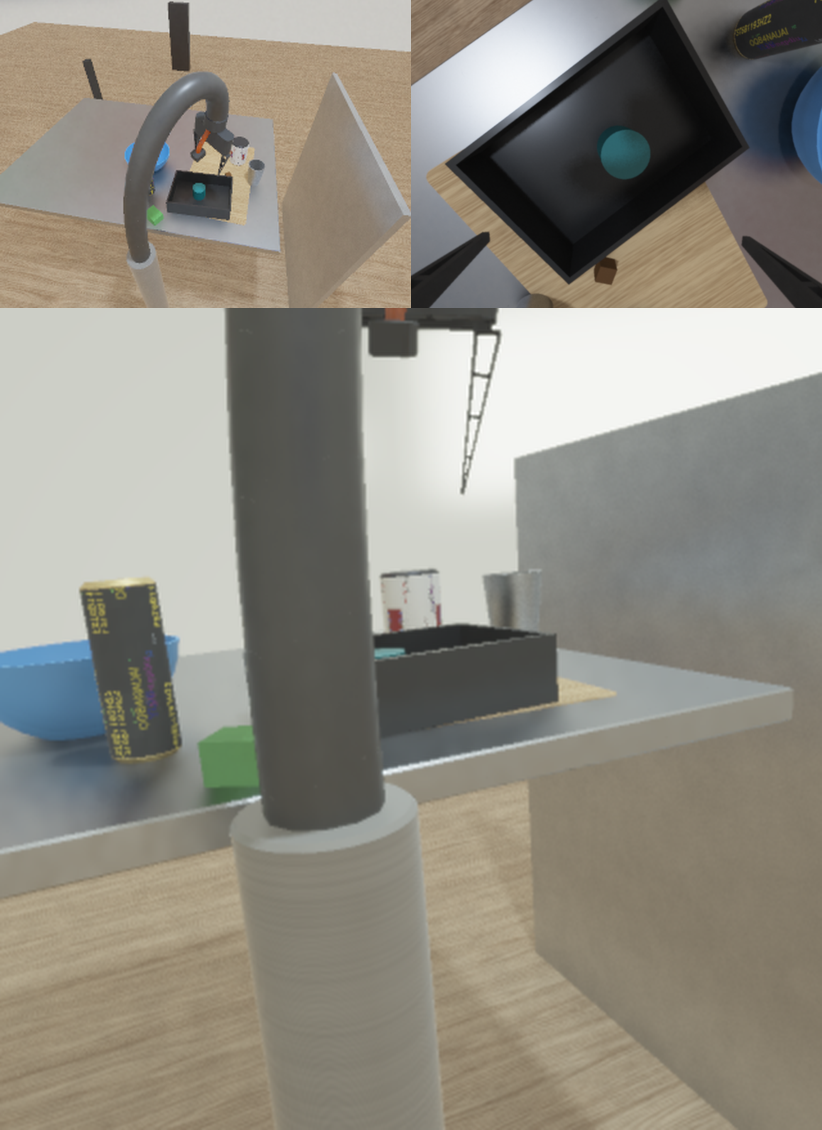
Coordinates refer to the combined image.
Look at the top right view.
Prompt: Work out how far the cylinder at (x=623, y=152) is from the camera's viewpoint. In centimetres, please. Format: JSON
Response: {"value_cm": 22.8}

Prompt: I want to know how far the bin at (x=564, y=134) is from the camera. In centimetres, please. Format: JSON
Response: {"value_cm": 26.2}

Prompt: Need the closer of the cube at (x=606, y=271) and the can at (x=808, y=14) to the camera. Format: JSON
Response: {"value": "can"}

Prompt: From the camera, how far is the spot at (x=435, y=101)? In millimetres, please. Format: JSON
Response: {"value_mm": 240}

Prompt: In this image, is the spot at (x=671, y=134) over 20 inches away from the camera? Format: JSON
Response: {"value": false}

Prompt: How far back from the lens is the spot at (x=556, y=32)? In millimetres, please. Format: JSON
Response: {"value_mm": 245}

